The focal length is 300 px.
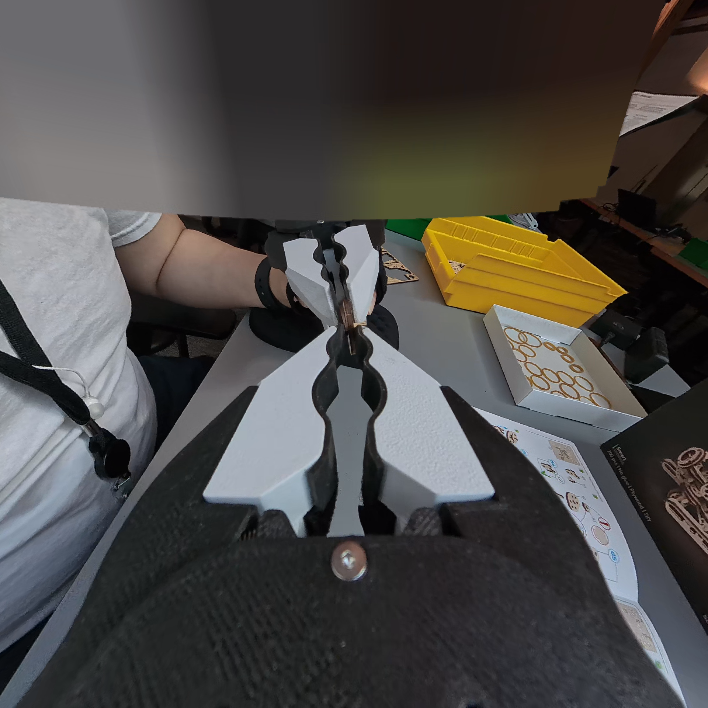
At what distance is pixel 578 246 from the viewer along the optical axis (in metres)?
2.999

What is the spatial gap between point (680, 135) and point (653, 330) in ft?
23.637

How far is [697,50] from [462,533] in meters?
8.243

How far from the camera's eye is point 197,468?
70 millimetres

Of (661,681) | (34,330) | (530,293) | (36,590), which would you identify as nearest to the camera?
(661,681)

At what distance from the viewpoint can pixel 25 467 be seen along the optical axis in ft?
0.622

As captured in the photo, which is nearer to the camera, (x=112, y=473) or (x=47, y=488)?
(x=47, y=488)

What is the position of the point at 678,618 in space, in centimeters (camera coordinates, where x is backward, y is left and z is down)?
(-24.1, -26.3, 21.5)

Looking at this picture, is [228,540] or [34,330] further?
[34,330]

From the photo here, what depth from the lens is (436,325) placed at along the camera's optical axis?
45.7 cm

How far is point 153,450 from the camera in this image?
0.324 m

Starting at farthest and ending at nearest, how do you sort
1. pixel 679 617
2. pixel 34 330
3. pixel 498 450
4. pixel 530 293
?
pixel 530 293 → pixel 679 617 → pixel 34 330 → pixel 498 450

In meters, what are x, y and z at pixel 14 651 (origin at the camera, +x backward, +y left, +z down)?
(-0.220, 0.251, 0.220)

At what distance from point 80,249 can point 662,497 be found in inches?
21.44

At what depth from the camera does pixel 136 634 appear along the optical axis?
0.042 metres

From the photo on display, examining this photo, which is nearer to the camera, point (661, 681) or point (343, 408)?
point (661, 681)

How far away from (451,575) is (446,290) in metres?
0.473

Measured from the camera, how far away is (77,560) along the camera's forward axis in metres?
0.243

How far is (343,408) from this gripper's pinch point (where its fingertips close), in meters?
0.163

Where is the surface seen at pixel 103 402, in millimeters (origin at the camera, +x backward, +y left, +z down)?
(-243, 205, 39)

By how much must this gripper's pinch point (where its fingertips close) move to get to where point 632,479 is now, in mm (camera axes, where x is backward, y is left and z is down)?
(-164, -299, 147)

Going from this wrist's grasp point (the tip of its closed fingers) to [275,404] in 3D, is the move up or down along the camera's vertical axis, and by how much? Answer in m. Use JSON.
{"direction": "down", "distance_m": 0.028}

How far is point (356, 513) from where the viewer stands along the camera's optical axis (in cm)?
23.3

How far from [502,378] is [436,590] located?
40.7cm

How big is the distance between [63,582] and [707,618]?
517mm

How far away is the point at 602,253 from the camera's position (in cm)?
295.0

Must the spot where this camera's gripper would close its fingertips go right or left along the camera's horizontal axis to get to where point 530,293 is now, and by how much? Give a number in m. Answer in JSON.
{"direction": "right", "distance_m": 0.292}
